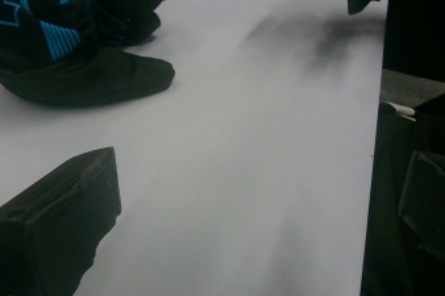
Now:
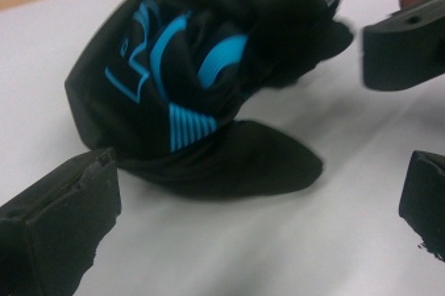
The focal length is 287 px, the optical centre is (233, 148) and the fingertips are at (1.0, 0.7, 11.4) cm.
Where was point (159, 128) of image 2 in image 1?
[39, 41]
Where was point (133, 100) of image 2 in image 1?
[14, 26]
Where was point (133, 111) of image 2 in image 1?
[16, 35]
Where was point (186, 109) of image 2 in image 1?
[53, 24]
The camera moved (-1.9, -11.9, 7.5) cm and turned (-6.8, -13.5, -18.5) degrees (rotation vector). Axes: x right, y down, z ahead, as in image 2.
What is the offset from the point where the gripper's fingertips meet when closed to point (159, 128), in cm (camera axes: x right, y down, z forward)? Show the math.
Match in image 1: (39, 41)
Lens distortion: small
With the camera's turn undone = (39, 41) rotated by (6.8, 13.5, 18.5) degrees = (161, -30)
Parallax in y = -30 - 128 = -158 px
Pixels from centre = -30 - 148 = -178 px
Depth = (focal length * move down - pixels from centre * move ahead) / parallax = (287 * (-11.9) - (-178) * 7.5) / (-158) = (-3415.3 - (-1335)) / (-158) = -2080.3 / (-158) = 13.2 cm
Right of the camera = (x - centre x) * depth / focal length = (159 - 233) * 13.2 / 287 = -3.4 cm
Down from the camera = (y - centre y) * depth / focal length = (128 - 148) * 13.2 / 287 = -0.9 cm
Offset = (right, down, depth) - fingertips = (-3.4, -0.9, 13.2) - (1.0, 0.7, 11.4) = (-4.4, -1.6, 1.8) cm
Is that point where the fingertips would close? no
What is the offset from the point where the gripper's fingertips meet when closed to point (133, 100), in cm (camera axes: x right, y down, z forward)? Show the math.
Match in image 1: (14, 26)
Lens distortion: small
With the camera's turn undone = (14, 26) rotated by (6.8, 13.5, 18.5) degrees = (144, -49)
Parallax in y = -49 - 100 = -149 px
Pixels from centre = -49 - 148 = -197 px
Depth = (focal length * move down - pixels from centre * move ahead) / parallax = (287 * (-11.9) - (-197) * 7.5) / (-149) = (-3415.3 - (-1477.5)) / (-149) = -1937.8 / (-149) = 13.0 cm
Right of the camera = (x - centre x) * depth / focal length = (133 - 233) * 13.0 / 287 = -4.5 cm
Down from the camera = (y - centre y) * depth / focal length = (100 - 148) * 13.0 / 287 = -2.2 cm
Offset = (right, down, depth) - fingertips = (-4.5, -2.2, 13.0) - (1.0, 0.7, 11.4) = (-5.5, -2.9, 1.6) cm
Is that point where the fingertips would close? no
